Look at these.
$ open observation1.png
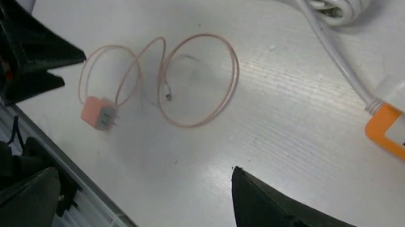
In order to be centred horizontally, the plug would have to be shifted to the right.
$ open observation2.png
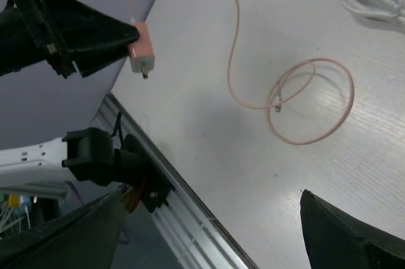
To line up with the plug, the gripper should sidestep left.
